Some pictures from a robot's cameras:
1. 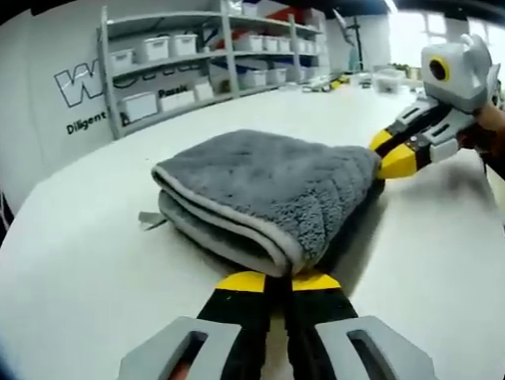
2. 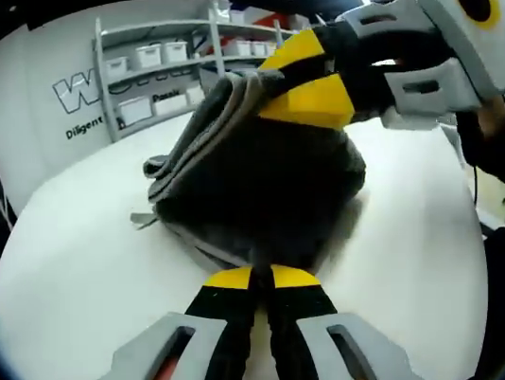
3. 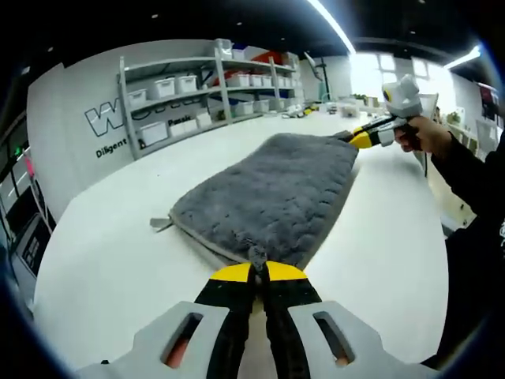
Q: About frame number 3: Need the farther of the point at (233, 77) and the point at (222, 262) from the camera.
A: The point at (233, 77) is the farther one.
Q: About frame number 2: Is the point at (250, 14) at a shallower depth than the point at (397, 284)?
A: no
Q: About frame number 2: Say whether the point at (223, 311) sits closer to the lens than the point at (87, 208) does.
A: yes
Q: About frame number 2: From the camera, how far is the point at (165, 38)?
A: Roughly 81.6 inches.
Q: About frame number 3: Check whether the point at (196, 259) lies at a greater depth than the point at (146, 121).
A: no
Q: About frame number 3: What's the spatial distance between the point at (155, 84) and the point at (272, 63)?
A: Somewhere around 105.2 inches.
